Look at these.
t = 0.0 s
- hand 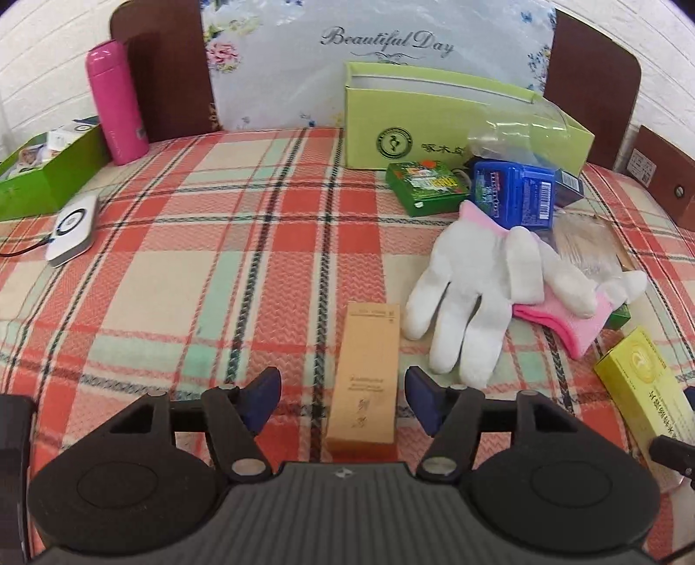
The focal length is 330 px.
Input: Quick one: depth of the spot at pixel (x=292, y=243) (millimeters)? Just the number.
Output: 244
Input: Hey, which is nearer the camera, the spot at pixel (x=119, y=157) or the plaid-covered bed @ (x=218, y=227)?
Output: plaid-covered bed @ (x=218, y=227)
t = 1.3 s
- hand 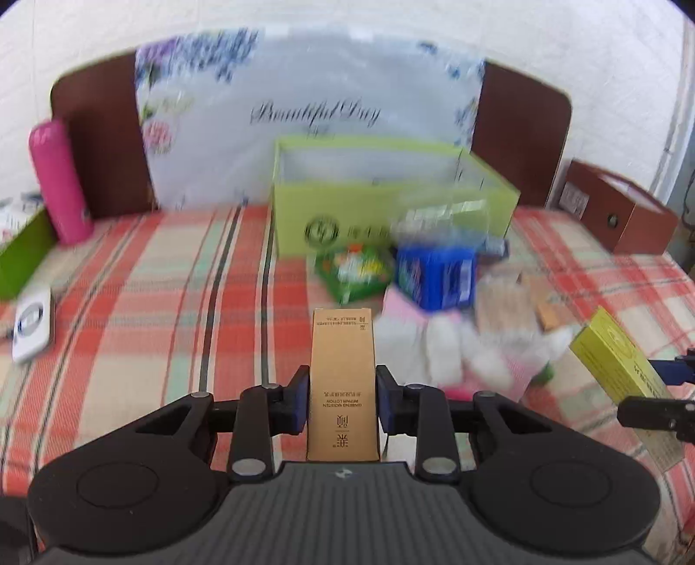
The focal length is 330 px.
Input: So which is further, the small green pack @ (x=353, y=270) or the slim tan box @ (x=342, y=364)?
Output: small green pack
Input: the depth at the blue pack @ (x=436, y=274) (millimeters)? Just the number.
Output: 259
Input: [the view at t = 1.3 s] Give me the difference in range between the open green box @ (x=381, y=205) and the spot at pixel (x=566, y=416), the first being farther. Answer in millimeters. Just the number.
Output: 90
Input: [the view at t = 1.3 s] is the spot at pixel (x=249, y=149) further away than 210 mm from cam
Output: Yes
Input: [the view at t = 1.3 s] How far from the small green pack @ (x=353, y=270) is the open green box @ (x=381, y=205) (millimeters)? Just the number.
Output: 71
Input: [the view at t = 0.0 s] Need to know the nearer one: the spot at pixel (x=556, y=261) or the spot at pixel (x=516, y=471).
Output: spot at pixel (x=516, y=471)
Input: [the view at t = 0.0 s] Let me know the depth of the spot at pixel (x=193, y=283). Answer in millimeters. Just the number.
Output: 214
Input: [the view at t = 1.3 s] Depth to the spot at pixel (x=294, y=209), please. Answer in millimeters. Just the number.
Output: 302
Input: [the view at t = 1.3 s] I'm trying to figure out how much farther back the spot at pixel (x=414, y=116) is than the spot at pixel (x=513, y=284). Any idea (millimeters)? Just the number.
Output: 97
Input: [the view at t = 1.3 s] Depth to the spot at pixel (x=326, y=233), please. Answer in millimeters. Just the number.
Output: 328
